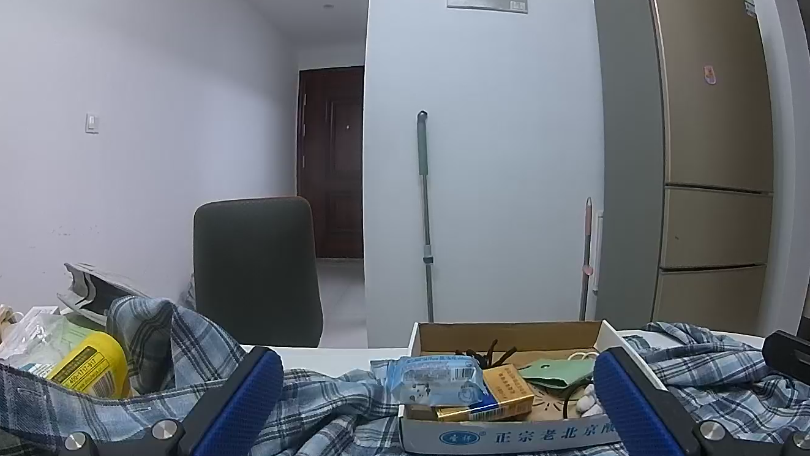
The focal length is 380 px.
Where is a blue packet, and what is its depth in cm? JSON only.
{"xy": [430, 381], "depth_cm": 29.0}
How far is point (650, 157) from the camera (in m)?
1.020
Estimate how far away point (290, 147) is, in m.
3.791
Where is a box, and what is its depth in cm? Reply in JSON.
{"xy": [542, 431], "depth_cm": 26.6}
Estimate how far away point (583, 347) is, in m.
0.445
